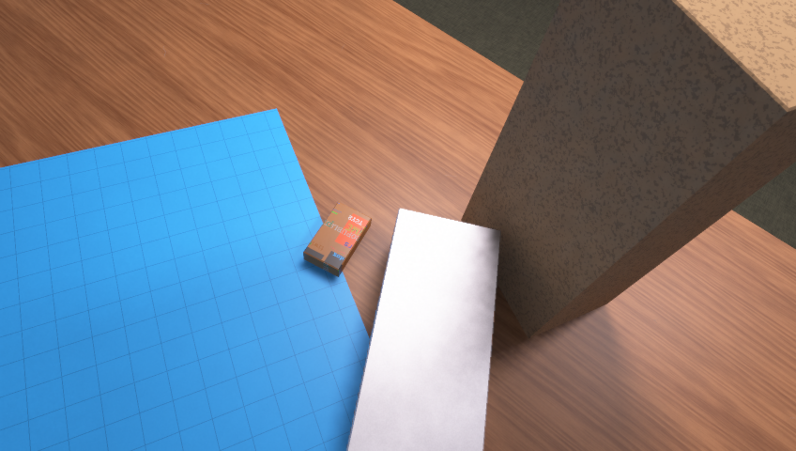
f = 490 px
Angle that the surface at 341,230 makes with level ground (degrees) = 0 deg
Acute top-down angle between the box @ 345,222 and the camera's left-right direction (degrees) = 64 deg
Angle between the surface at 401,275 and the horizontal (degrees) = 0 deg
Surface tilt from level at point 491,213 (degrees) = 90 deg
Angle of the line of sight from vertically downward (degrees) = 31 deg
